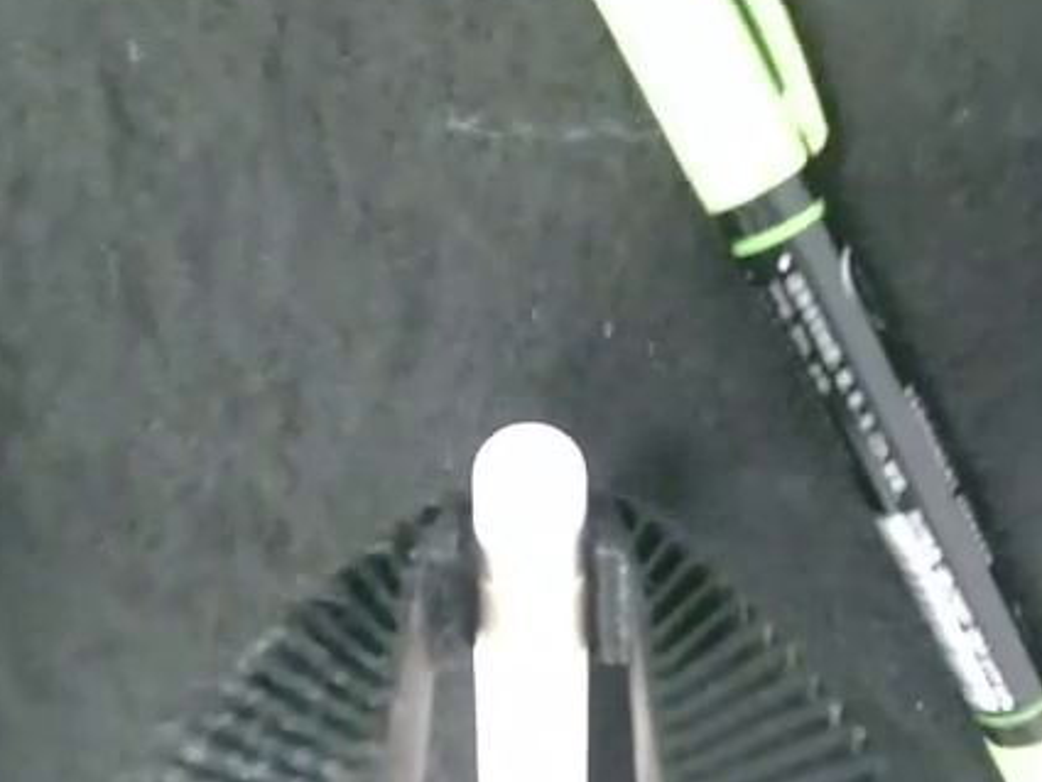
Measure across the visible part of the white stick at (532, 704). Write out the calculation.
Real size ≈ 1.2 cm
Endpoints: (476, 704), (587, 704)
Apparent size = 587 - 476 = 111 px
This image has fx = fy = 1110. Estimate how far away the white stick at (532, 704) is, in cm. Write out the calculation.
Distance = focal length × real size / apparent size = 1110 × 1.2 / 111 = 12.0 cm
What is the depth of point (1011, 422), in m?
0.130
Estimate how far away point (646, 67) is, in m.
0.115
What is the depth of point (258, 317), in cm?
13.3
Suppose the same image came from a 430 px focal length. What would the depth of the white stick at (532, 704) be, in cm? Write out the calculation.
Distance = focal length × real size / apparent size = 430 × 1.2 / 111 = 4.6 cm
